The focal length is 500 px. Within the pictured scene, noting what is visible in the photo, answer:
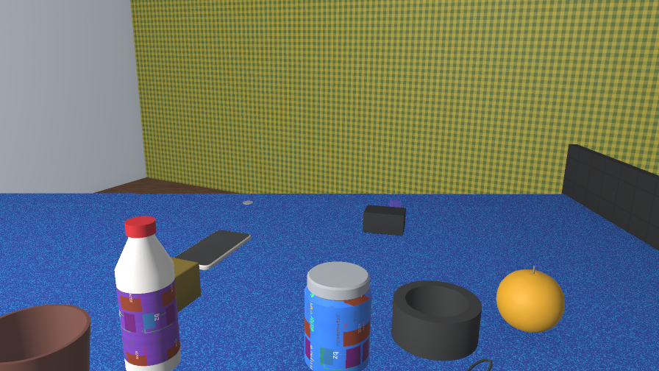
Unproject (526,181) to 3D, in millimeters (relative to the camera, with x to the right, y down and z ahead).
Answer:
(1096, -22, 2789)

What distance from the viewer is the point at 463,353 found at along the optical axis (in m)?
0.575

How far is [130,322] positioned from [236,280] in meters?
0.249

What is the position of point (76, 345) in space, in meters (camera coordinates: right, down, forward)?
(-0.208, 0.131, 0.412)

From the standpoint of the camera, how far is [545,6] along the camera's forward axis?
8.353 ft

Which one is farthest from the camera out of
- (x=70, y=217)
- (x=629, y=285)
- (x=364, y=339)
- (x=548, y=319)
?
(x=70, y=217)

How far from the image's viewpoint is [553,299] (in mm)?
597

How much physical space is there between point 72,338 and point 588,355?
21.85 inches

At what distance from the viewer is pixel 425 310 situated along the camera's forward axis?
65.4cm

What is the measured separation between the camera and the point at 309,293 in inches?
20.90

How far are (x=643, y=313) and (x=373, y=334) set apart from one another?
0.374 metres

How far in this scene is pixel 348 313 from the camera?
512 mm

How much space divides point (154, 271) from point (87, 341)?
9.7 centimetres

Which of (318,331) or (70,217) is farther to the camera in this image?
(70,217)

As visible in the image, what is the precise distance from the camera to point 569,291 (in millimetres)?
735

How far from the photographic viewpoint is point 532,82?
2657mm

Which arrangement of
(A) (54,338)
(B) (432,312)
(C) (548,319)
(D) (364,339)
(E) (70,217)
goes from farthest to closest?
(E) (70,217) → (B) (432,312) → (C) (548,319) → (D) (364,339) → (A) (54,338)

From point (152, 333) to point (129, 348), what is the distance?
33 mm

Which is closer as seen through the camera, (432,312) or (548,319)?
(548,319)

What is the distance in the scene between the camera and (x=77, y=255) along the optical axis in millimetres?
837

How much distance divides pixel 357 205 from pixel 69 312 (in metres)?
0.725

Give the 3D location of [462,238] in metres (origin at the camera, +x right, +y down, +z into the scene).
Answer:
(0.247, 0.099, 0.930)

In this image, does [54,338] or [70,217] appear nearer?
[54,338]
